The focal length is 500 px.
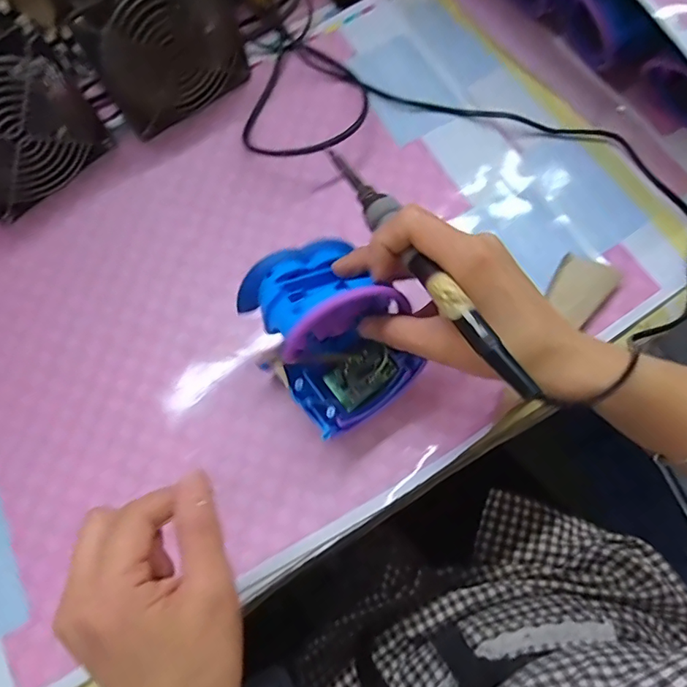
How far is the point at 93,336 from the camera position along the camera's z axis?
0.390 m

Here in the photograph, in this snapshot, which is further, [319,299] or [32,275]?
[32,275]

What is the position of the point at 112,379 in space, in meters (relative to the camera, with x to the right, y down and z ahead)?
(-0.174, 0.027, 0.377)

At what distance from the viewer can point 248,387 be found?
14.59 inches

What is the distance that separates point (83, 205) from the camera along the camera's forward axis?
432 mm

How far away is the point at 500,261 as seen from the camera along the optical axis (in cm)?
26.4

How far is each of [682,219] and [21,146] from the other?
51.4cm

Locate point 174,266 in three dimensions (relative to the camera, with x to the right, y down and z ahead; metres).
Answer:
(-0.137, -0.062, 0.406)

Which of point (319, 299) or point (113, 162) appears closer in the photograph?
point (319, 299)

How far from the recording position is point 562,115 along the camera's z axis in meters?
0.429

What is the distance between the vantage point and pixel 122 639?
0.207 m

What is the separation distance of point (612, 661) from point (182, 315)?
38.4cm

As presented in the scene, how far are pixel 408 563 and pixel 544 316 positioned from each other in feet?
1.080

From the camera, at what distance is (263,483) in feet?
1.130

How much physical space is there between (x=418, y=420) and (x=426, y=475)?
0.038 m

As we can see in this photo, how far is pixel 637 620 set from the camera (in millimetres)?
421

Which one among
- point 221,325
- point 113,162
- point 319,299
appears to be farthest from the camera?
point 113,162

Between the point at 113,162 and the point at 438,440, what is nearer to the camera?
the point at 438,440

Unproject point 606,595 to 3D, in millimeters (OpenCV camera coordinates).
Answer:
(226, 216, 431)

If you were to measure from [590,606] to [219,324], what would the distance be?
0.381 meters

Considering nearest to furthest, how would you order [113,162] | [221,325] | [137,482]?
[137,482] → [221,325] → [113,162]

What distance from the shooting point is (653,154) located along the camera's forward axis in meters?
0.411

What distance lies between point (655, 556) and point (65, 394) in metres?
0.533
